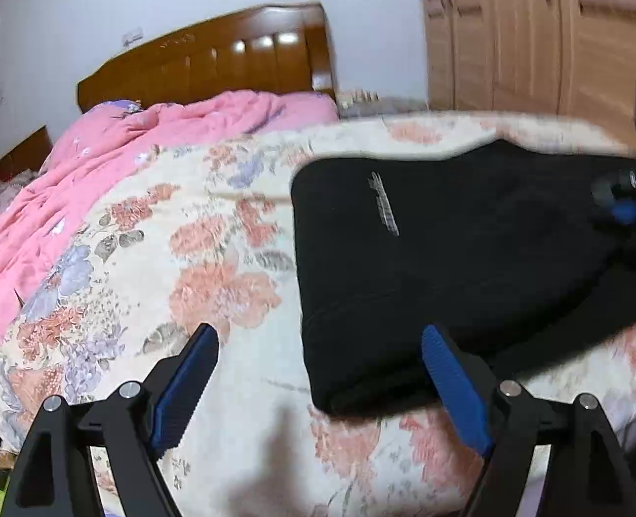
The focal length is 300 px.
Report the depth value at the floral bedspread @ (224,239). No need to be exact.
I'd say 29 cm.
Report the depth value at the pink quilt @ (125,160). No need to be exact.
I'd say 75 cm.
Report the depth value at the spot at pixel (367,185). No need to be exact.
I'd say 25 cm.
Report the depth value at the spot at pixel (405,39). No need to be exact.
I'd say 141 cm.
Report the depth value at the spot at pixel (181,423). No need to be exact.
I'd say 7 cm.
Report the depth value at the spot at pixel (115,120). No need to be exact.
I'd say 117 cm.
